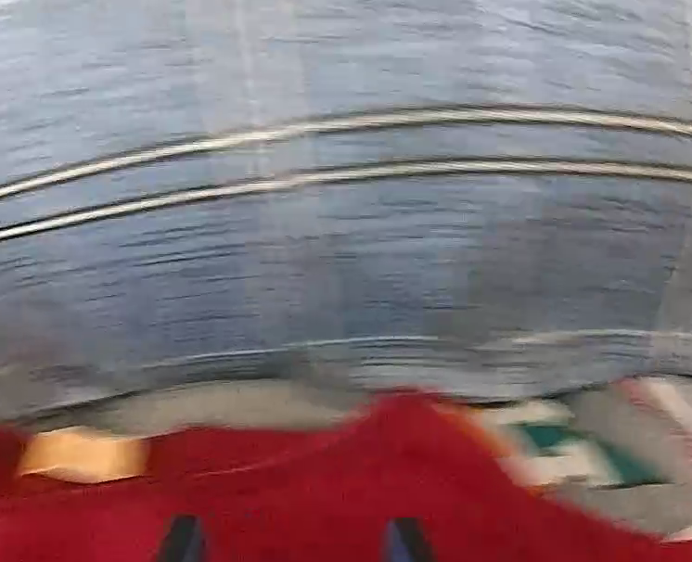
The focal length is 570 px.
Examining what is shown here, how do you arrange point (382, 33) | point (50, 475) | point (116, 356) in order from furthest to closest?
point (116, 356)
point (50, 475)
point (382, 33)

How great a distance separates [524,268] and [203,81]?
0.397ft

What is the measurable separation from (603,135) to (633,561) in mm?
127

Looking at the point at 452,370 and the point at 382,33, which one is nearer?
the point at 382,33

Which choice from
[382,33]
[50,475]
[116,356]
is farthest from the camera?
[116,356]

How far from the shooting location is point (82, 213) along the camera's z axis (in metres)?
0.180

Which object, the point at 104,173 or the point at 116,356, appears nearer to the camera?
the point at 104,173

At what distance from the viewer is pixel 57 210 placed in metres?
0.179

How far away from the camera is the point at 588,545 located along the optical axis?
0.444 ft

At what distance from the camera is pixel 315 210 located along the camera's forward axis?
18.0 centimetres

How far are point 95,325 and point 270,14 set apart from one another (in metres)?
0.131

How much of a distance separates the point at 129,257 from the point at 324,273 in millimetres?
68

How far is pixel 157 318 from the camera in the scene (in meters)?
0.204

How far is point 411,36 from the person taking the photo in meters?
0.160

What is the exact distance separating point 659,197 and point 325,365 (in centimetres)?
14.0

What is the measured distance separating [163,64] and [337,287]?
0.308 feet

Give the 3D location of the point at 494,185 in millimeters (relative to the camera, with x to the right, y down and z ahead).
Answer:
(47, -31, 175)

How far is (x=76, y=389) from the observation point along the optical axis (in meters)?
0.229

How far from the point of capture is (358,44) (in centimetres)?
16.1

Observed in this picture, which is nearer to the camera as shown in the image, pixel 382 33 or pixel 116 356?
pixel 382 33

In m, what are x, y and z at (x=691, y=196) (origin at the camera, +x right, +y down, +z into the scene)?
(0.120, -0.034, 0.172)

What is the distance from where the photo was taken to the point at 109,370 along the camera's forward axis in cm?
22.1

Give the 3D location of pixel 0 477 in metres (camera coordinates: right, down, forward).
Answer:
(-0.144, 0.078, 0.197)
